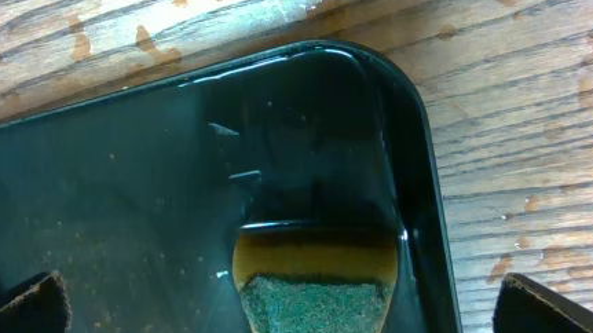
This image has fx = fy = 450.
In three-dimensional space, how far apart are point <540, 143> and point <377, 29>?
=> 67 mm
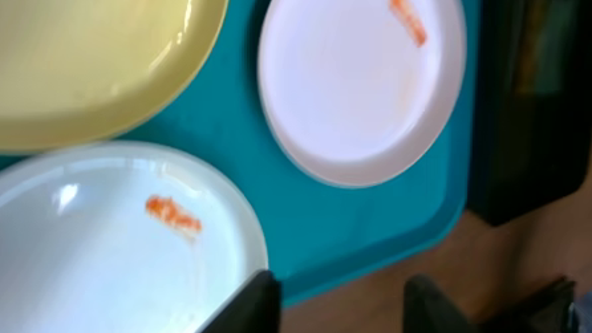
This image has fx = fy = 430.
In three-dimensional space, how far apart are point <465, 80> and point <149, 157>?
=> 272 mm
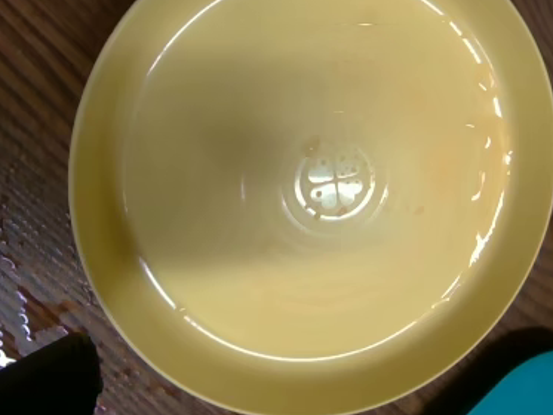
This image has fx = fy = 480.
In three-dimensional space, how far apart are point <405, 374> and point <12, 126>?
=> 183 mm
